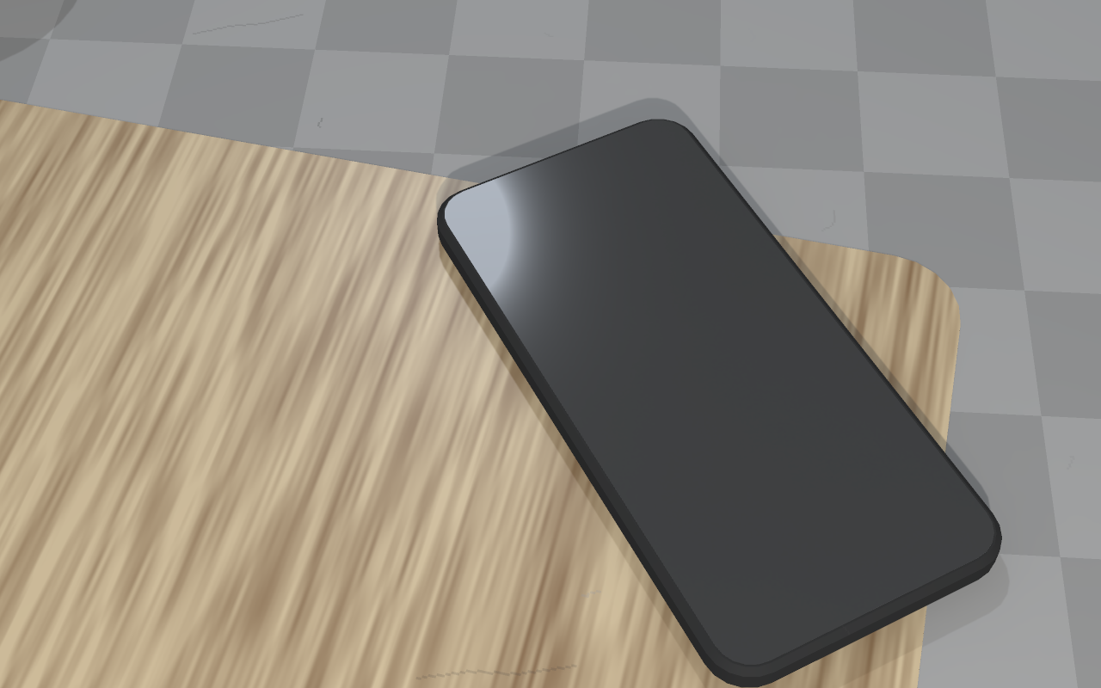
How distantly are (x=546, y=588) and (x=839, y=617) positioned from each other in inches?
2.46

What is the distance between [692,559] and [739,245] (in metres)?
0.09

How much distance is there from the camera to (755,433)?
372 mm

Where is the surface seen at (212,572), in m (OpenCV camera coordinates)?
(-0.074, 0.050, 0.362)

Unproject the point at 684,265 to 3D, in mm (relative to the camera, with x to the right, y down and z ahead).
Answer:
(32, -19, 402)

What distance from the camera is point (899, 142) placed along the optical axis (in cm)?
43.8

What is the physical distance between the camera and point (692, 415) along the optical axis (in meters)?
0.38

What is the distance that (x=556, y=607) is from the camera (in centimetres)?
35.6

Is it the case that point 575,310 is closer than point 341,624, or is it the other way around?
point 341,624

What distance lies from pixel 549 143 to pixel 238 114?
0.276 ft

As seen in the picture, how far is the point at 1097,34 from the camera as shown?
46.2 centimetres

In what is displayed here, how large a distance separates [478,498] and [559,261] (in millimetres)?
65

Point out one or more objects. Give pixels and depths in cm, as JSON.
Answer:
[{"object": "phone", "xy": [716, 402], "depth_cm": 37.7}]

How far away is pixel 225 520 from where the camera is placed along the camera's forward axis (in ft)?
1.21

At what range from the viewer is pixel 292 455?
0.38 metres

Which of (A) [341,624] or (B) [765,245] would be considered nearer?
(A) [341,624]

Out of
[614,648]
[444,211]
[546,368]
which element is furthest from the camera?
[444,211]

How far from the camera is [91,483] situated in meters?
0.38
